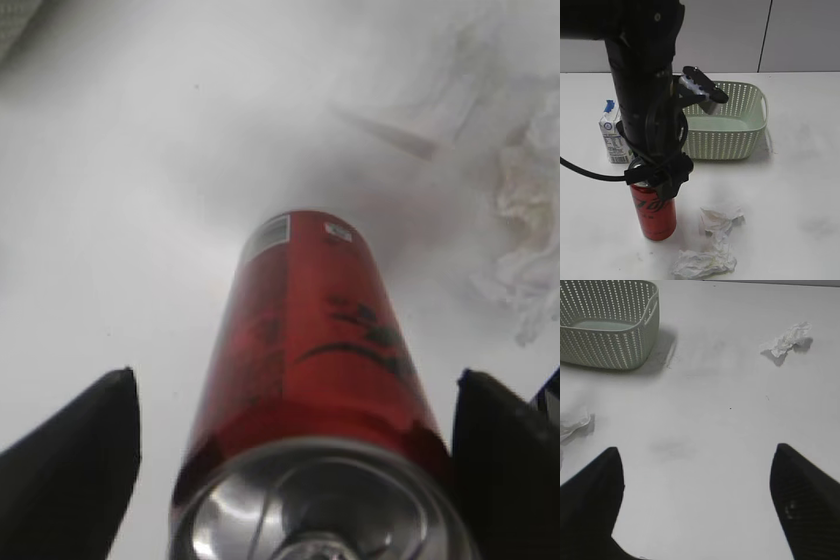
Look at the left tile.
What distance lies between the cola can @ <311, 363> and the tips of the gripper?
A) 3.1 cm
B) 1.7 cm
B
